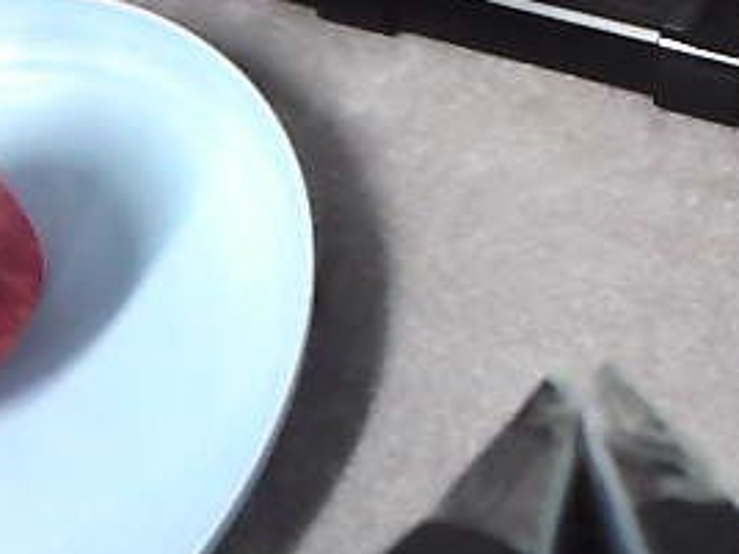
distance camera the spot at <701, 191>
Use millimeters. Just the number. -> 298
Could you tell me how far apart the spot at <64, 332> and the spot at <351, 323> really are in millimeters? Just the number. -> 69
What's the distance to the spot at <64, 332> from the camera position in millimeters? Just the number. -> 321
please estimate depth for the spot at <122, 84>
Use millimeters. Just the number. -> 342
Estimate the distance from the camera to the spot at <525, 95>. Use millimeters. Just the number. -> 324
Is the separation between the spot at <530, 310> and the camera under 700mm? Write 1 for yes and 0 for no. -> 1
Determine the distance from the spot at <321, 208> to the spot at <701, 191>. Use millimeters. Just the number. -> 97
